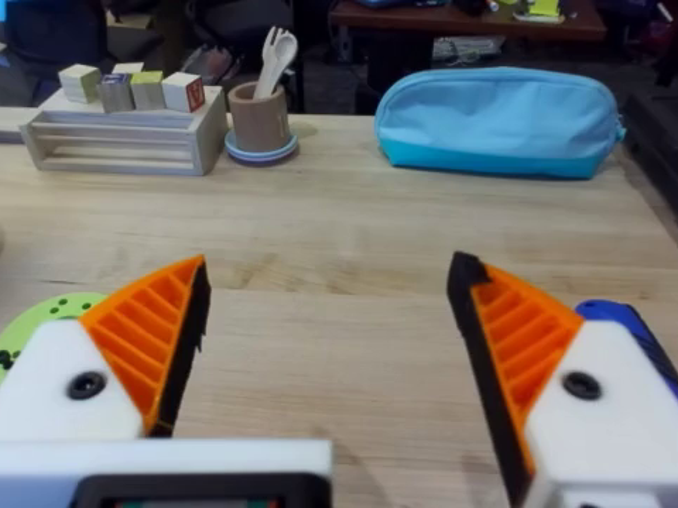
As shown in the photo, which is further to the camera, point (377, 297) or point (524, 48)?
point (524, 48)

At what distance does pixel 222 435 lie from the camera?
1.014ft

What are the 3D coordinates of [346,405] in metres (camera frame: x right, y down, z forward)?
(0.005, 0.095, 0.326)

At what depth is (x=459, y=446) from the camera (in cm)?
30.7

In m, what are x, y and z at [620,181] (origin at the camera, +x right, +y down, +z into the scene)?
(0.283, -0.073, 0.528)

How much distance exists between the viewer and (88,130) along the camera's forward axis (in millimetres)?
525

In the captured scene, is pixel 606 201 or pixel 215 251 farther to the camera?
pixel 606 201

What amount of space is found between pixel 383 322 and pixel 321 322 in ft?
0.149

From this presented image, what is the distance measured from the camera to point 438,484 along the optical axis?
289 millimetres

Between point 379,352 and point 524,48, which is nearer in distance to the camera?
point 379,352

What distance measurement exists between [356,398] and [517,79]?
1.130ft

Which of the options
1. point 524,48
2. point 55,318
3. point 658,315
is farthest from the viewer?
point 524,48

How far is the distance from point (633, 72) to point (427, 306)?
3.028 meters

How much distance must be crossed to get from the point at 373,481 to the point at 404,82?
1.212ft

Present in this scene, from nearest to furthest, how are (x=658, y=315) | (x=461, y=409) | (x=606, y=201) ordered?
1. (x=461, y=409)
2. (x=658, y=315)
3. (x=606, y=201)

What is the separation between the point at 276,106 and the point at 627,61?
3072 millimetres

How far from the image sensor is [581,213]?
485 mm

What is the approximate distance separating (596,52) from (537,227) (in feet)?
9.968

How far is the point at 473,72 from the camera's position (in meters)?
0.498

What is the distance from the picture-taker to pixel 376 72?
1.477m

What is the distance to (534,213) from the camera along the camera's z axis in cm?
48.5

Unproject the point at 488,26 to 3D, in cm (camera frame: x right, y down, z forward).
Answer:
(36.7, -56.4, 127.9)

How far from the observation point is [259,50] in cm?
235.3
